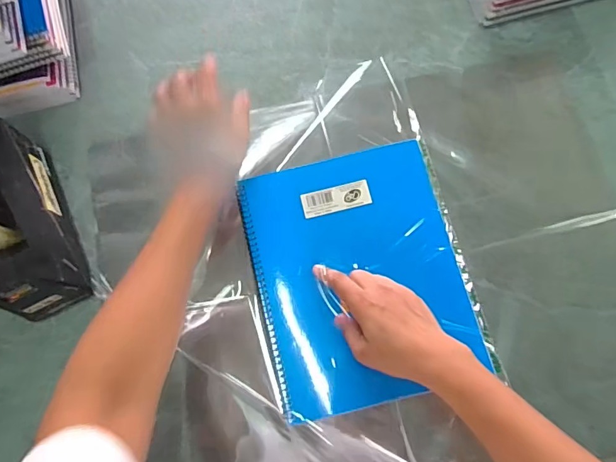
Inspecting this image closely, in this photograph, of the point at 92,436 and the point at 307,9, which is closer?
the point at 92,436

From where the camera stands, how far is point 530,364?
18.47 inches

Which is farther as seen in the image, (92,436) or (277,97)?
(277,97)

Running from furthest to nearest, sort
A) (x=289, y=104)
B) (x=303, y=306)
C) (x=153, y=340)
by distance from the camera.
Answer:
(x=289, y=104) > (x=303, y=306) > (x=153, y=340)

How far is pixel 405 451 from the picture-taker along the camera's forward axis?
47.3cm

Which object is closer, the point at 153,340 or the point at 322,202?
the point at 153,340

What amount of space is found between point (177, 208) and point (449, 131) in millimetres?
350

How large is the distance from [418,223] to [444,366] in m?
0.16

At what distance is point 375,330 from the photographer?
375 mm

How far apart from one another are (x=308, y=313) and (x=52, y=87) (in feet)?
1.39

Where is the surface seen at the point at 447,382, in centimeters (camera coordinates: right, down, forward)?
(10.5, 11.5, 34.4)

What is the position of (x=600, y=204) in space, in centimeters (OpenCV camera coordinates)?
(32.9, -3.0, 51.2)

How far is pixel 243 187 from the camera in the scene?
0.48m

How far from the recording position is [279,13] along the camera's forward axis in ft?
2.00

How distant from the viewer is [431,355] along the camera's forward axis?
352mm

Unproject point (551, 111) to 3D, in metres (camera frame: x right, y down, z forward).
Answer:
(0.294, -0.144, 0.550)

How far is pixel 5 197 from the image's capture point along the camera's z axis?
1.532 ft

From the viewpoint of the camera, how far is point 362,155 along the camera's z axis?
0.49 metres

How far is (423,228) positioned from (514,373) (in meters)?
0.18

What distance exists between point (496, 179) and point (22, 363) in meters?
0.59

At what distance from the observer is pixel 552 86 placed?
56.4 cm

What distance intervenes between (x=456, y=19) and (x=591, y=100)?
199 millimetres

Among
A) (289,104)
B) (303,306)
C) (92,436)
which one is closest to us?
(92,436)
